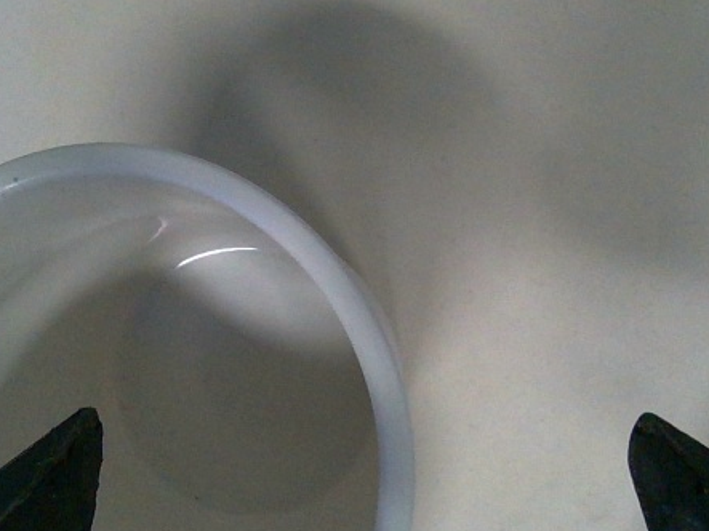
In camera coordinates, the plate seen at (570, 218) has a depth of 16.9 cm.
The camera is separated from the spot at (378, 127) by 17.6 cm.
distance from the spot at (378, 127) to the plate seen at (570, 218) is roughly 5.6 cm
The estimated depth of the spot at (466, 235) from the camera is 17.1 cm.
